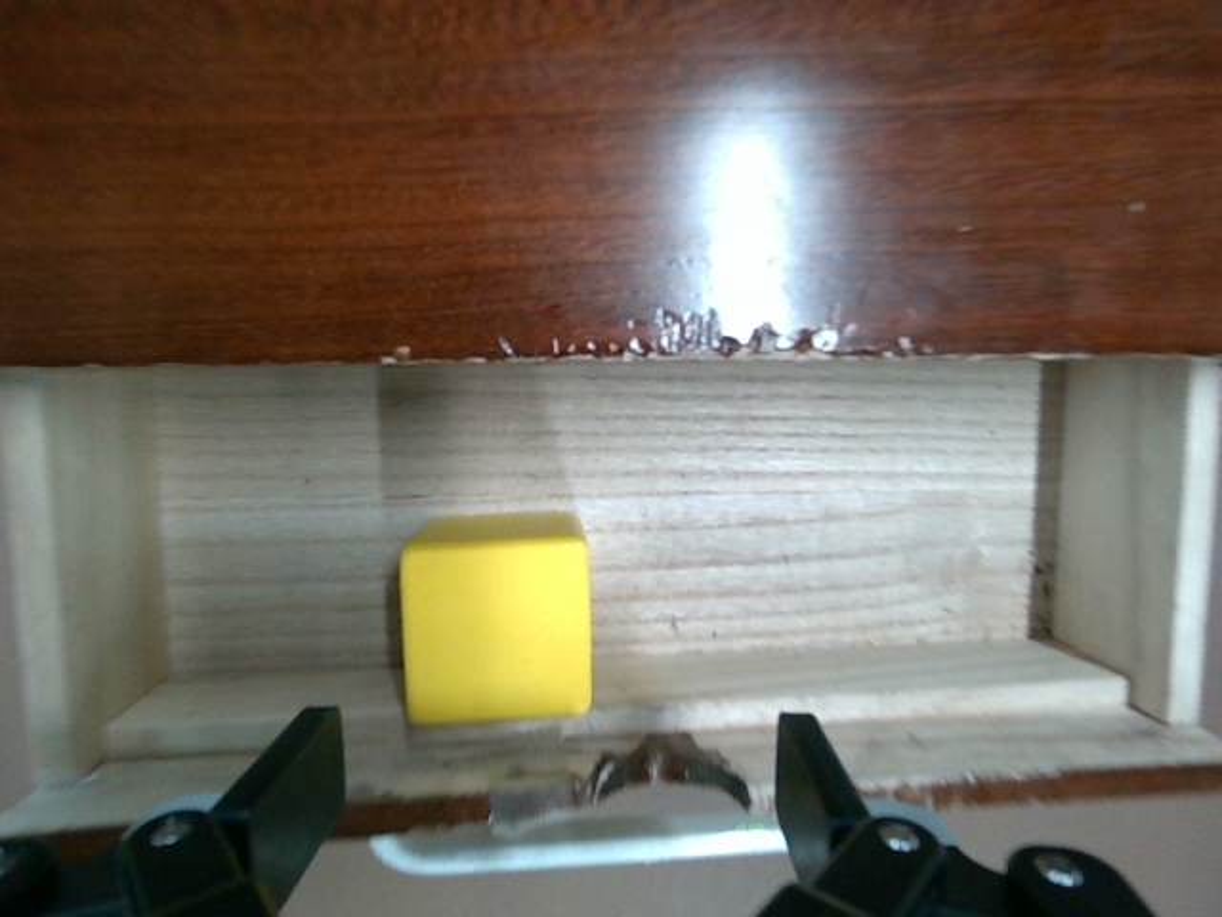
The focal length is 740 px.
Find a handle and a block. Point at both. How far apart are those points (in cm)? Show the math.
Handle: at (575, 841), depth ≈ 21.9 cm
Block: at (493, 616), depth ≈ 19.3 cm
Gap across the image ≈ 7.5 cm
Depth gap = 21.9 - 19.3 = 2.6 cm
Distance = √(gap across the image² + depth gap²) = √(7.5² + 2.6²) = 7.9 cm
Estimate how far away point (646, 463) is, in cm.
24.5
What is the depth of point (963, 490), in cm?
25.7
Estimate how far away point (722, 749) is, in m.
0.200
